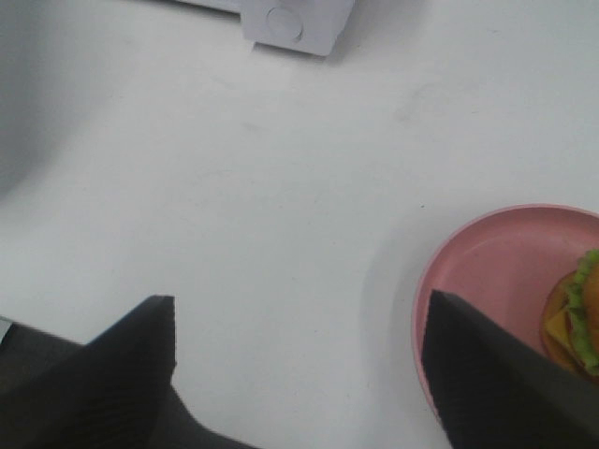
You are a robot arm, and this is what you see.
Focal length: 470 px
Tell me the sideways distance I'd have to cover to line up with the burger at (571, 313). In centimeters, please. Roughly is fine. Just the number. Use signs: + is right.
17
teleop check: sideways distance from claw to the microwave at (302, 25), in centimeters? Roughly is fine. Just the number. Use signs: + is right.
1
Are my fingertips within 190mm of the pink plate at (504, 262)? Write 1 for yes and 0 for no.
0
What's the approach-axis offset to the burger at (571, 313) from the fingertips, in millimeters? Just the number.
142
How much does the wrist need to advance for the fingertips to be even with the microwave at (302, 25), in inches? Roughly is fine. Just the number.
15
